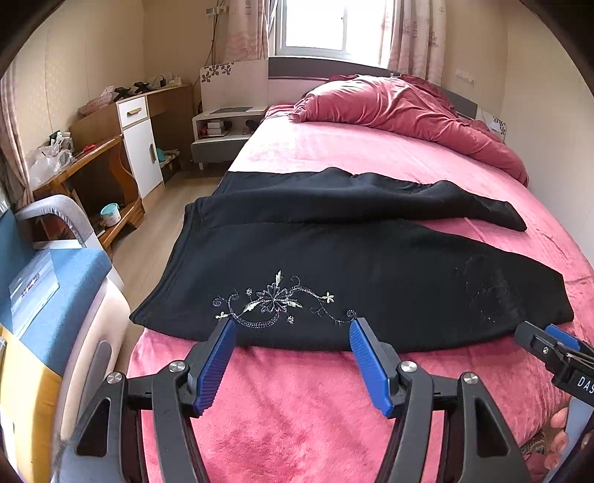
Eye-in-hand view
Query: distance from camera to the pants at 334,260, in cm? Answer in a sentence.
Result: The range from the camera to the pants at 334,260 is 30 cm.
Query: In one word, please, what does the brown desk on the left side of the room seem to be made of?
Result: Wood
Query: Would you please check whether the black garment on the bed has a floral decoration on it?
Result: Yes, it does
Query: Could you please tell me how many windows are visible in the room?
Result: One window
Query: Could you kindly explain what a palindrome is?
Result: A palindrome is a word or phrase that reads the same forwards and backwards, such as "level".
